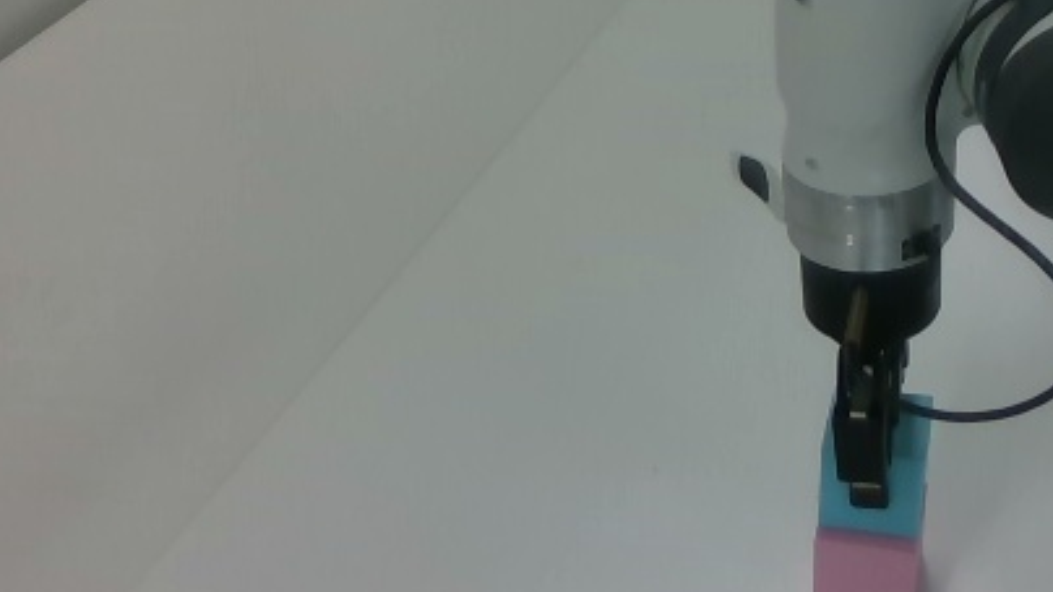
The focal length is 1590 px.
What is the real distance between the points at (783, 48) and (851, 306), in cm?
14.8
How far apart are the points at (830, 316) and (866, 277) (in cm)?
2.8
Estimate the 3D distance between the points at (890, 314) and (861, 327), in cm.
1.7
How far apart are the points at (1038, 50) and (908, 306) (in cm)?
17.9
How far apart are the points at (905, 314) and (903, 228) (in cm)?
6.1
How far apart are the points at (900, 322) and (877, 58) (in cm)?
16.2
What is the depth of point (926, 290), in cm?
82.4
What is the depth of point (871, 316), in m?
0.82
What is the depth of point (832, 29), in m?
0.72
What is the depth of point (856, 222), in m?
0.78
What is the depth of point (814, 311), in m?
0.84
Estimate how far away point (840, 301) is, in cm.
82.2
